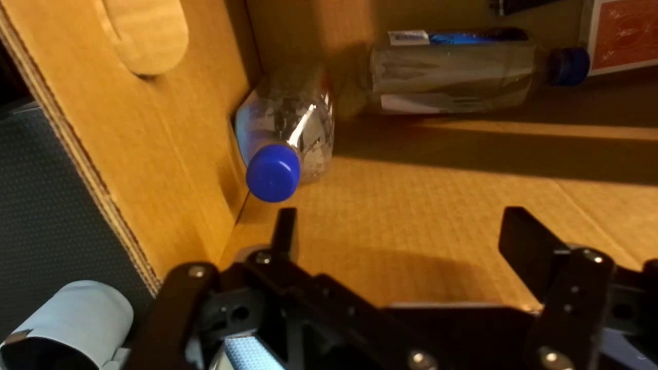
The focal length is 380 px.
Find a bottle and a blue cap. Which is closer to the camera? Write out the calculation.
Bottle: at (284, 117), depth ≈ 23.5 cm
Blue cap: at (273, 167), depth ≈ 20.7 cm
Compare the depths: 20.7 < 23.5
Answer: blue cap
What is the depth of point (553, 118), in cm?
29.9
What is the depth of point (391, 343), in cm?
7.3
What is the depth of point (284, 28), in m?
0.335
